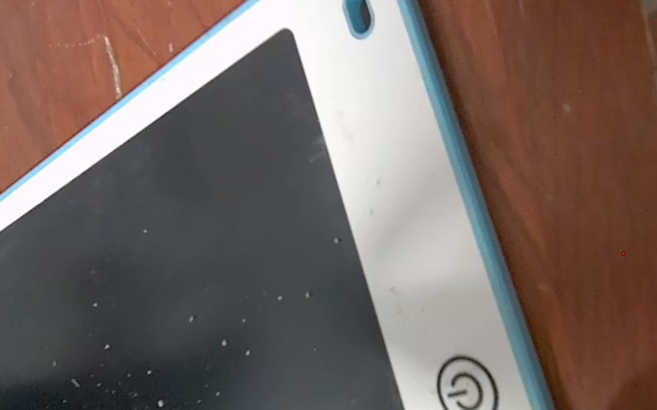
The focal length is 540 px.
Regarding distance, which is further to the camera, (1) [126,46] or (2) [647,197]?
(1) [126,46]

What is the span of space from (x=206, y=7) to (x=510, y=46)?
3.28 inches

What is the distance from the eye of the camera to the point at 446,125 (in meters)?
0.102

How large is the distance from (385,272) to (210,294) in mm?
55

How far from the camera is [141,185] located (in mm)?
164

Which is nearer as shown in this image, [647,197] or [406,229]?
[647,197]

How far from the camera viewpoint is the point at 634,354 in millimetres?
85

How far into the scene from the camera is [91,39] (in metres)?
0.177

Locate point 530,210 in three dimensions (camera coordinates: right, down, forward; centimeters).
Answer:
(3.7, 0.1, 9.4)

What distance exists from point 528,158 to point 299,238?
0.186 ft

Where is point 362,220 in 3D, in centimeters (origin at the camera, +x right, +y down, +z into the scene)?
(0.8, 0.3, 11.6)

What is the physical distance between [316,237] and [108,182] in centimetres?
8.0

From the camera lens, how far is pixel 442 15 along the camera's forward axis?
101 millimetres

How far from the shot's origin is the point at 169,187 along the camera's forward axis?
15.6 cm

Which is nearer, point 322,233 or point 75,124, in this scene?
point 322,233

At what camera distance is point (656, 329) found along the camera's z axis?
82 mm

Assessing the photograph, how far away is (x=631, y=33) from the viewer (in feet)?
0.264
